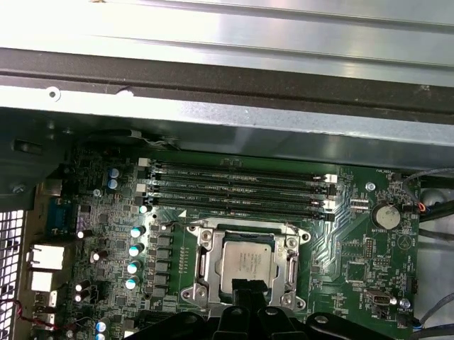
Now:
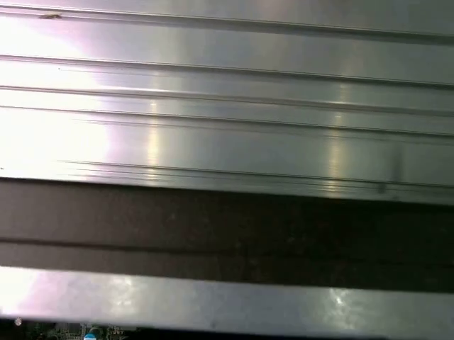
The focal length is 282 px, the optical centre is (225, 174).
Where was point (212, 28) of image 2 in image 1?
[231, 13]
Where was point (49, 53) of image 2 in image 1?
[98, 31]
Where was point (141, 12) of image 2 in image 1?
out of view
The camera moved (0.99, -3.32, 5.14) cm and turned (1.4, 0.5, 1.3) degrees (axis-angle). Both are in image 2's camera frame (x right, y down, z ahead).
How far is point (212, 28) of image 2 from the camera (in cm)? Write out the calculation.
Match in image 1: (231, 13)
Lens distortion: small
With the camera's turn undone = (231, 13) rotated by (-1.4, -0.5, -1.3) degrees = (225, 22)
Shift in x = 225 - 212 = 13 px
Pixels from centre = 225 - 225 = 0 px
Depth = (focal length · move right - pixels from centre · move ahead) / shift = (282 · 0.99 - 0 · 5.14) / 13 = (279.18 - 0) / 13 = 279.18 / 13 = 21.5 cm
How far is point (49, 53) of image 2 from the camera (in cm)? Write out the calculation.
Match in image 1: (98, 31)
Lens distortion: small
With the camera's turn undone = (98, 31) rotated by (-1.4, -0.5, -1.3) degrees = (93, 42)
Shift in x = 93 - 49 = 44 px
Pixels from centre = 93 - 225 = -132 px
Depth = (focal length · move right - pixels from centre · move ahead) / shift = (282 · 0.99 - (-132) · 5.14) / 44 = (279.18 - (-678.48)) / 44 = 957.66 / 44 = 21.8 cm
